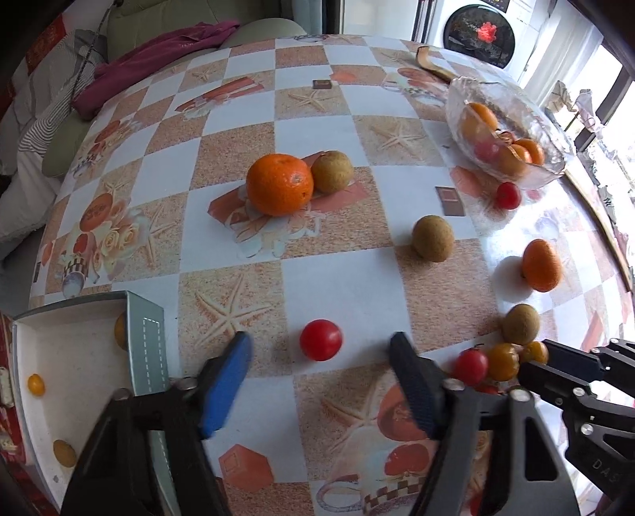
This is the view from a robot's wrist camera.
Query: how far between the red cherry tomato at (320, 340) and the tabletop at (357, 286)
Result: 4 cm
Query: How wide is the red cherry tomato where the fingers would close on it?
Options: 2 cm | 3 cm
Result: 2 cm
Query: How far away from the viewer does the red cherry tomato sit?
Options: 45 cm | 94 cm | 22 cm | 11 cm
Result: 11 cm
